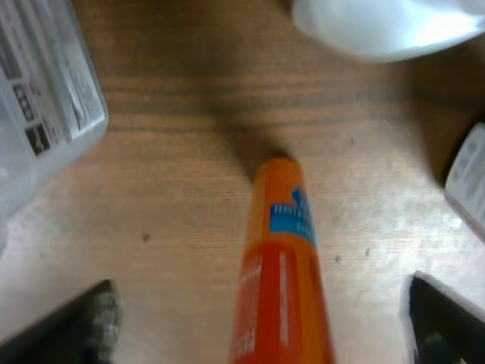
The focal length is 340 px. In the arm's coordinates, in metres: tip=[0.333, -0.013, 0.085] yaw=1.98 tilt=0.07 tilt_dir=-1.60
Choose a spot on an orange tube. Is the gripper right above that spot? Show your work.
Orange tube: at (277, 260)
Going straight down, the gripper lands at: (248, 299)
Error right in the picture ≈ 0.007 m
Error up in the picture ≈ 0.007 m
Picture right, in the arm's axes = (cos(yaw), sin(yaw)) = (cos(1.98), sin(1.98)) = (-0.398, 0.917)
Picture up, in the arm's axes = (-sin(yaw), cos(yaw)) = (-0.917, -0.398)
Move = error right × picture right + error up × picture up = 0.007 × (-0.398, 0.917) + 0.007 × (-0.917, -0.398) = (-0.009, 0.004) m
New position = tip + move = (0.333, -0.013) + (-0.009, 0.004) = (0.324, -0.009) m
Distance to move = √((-0.009)² + 0.004²) = 0.010 m
Lined up (within 0.02 m)? 0.010 < 0.02, so yes
